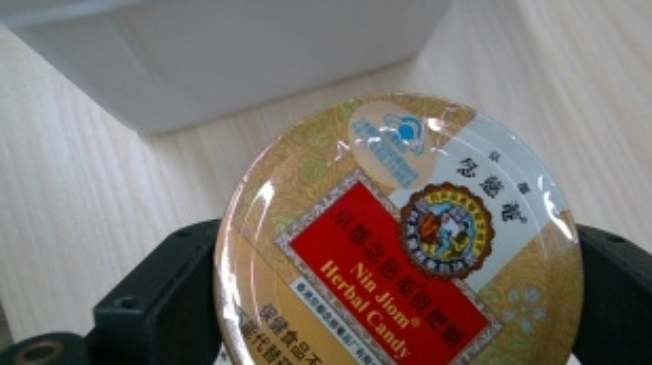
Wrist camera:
For a two-finger grasp, how wide is the red label seen at (410,306)? Give it in cm. Use a full sentence.
The estimated width of the red label seen at (410,306) is 1.3 cm.
What's the span of the red label seen at (410,306) along its longest direction? Give it in cm. Use a full sentence.
Taking its longest dimension, the red label seen at (410,306) measures about 3.3 cm.
What's the depth to the red label seen at (410,306)? Give it in cm. Use a full sentence.
In this image, the depth of the red label seen at (410,306) is roughly 7.8 cm.
Could you estimate how far the lid seen at (399,260) is from the camera? Give it in cm. Use a full sentence.
The lid seen at (399,260) is at a depth of 7.8 cm.
